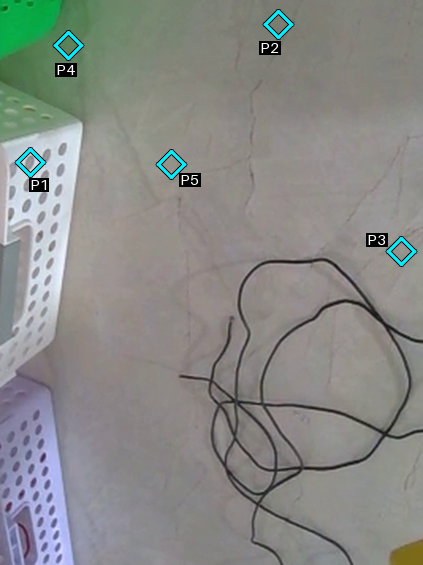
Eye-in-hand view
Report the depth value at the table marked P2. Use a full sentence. The range from the camera to the table marked P2 is 31.1 cm.
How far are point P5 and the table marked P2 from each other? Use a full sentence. The distance from point P5 to the table marked P2 is 10.6 cm.
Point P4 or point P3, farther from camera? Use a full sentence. Between point P4 and point P3, the greater distance from the camera belongs to point P4.
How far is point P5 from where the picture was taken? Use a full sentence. Point P5 sits 37.7 cm from the camera.
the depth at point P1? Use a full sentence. Measured from the camera, point P1 is 36.1 cm away.
